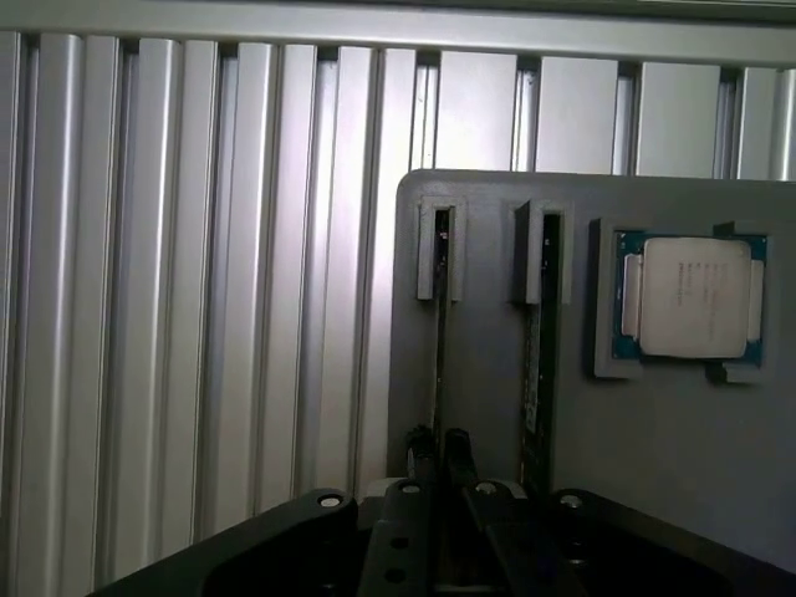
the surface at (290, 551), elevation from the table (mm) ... 105
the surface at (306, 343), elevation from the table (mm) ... 0
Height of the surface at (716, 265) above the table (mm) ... 22
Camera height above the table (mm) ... 194
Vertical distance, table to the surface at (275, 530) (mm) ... 106
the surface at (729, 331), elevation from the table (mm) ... 21
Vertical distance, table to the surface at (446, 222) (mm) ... 26
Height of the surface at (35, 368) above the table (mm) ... 0
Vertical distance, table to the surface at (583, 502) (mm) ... 93
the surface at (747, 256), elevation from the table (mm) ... 21
